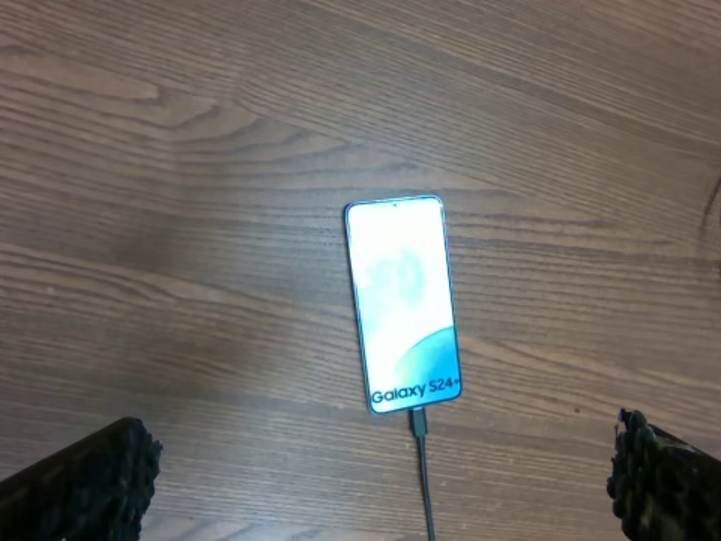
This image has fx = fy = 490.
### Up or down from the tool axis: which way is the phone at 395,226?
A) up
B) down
B)

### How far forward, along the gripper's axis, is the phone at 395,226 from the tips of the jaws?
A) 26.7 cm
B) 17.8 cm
A)

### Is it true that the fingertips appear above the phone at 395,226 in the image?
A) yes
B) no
B)

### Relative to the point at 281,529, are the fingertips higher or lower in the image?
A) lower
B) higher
B)

